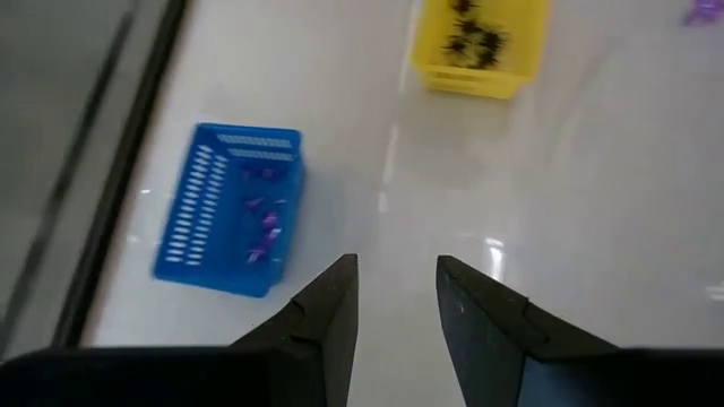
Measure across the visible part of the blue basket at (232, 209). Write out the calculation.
Actual size: about 15.2 cm
Edge pixels: (215, 289), (248, 127)
Size in pixels = sqrt((248 - 215)^2 + (289 - 127)^2) = 165 px
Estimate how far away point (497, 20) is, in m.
0.40
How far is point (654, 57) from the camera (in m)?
0.36
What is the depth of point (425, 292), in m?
0.34
